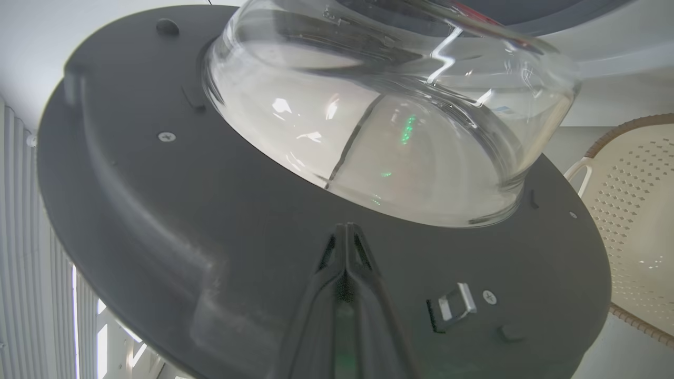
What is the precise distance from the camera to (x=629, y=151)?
1.074 feet

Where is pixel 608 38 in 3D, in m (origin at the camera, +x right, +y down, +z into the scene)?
(0.279, -0.154, 0.250)

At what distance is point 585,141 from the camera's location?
0.517m

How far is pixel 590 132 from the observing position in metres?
0.501

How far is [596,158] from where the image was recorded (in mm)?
346

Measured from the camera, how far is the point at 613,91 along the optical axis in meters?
0.323

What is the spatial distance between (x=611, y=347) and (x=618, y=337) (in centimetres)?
2.1

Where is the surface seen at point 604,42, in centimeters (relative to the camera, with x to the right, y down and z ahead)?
(28.3, -15.5, 26.0)

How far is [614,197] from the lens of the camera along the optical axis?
1.136 ft

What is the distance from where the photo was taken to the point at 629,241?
0.353 m

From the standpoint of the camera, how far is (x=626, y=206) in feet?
1.131

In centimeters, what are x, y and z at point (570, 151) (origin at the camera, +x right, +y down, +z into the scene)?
(50.0, -7.7, 54.4)

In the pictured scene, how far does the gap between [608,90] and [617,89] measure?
0.010 metres

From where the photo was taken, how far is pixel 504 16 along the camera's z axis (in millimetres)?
309
